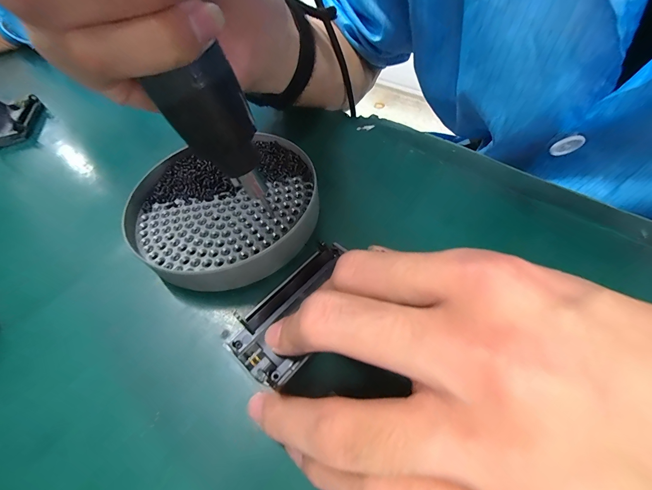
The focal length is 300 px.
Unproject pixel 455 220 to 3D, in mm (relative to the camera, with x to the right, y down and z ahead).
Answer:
(78, -15, 180)

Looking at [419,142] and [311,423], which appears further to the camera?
[419,142]

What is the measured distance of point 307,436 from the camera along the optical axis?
3.51 inches

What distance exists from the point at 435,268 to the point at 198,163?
0.176m

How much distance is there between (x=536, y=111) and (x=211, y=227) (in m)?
0.223

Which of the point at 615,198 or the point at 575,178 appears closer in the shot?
the point at 615,198

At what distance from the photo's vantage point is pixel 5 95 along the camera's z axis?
42.8 cm

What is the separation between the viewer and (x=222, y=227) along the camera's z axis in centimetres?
17.7

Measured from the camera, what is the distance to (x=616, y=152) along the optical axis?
195 millimetres

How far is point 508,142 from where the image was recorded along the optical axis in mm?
225

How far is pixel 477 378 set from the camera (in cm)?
7.4

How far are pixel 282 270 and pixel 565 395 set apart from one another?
127 millimetres

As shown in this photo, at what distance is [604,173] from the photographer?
7.87 inches

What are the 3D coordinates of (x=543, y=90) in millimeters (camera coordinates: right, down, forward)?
(138, -97, 190)

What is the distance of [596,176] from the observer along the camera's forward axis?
20.4 cm

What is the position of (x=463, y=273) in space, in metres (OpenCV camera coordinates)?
(0.040, 0.008, 0.087)

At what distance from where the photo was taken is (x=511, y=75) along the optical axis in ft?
0.627

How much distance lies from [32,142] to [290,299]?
32.3 cm

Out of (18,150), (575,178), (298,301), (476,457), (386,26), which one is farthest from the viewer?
(18,150)

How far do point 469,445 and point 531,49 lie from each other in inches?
8.42

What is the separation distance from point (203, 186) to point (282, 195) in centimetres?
5.4

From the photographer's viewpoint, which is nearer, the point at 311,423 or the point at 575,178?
the point at 311,423

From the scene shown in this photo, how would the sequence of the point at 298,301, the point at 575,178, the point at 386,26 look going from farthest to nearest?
1. the point at 386,26
2. the point at 575,178
3. the point at 298,301
